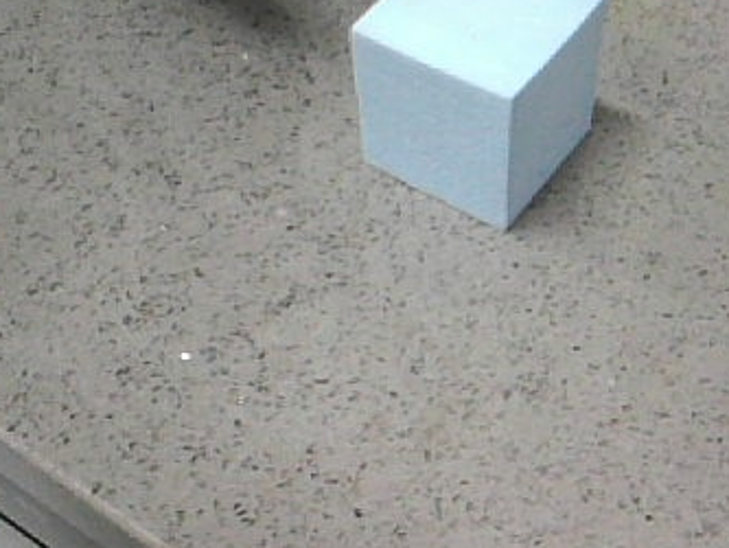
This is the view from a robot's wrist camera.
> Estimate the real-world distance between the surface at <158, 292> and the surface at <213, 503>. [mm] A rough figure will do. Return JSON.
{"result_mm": 78}
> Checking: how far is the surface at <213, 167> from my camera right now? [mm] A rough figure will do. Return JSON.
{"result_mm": 385}
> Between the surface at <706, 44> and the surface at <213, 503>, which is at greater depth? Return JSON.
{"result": "surface at <706, 44>"}
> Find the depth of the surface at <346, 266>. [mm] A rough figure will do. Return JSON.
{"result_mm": 354}
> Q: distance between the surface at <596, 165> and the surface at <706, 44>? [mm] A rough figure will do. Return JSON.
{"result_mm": 81}
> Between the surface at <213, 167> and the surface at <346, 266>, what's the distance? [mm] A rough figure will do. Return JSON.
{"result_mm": 65}
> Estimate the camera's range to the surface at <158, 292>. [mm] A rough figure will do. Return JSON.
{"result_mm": 351}
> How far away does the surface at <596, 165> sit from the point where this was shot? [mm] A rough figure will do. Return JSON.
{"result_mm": 377}
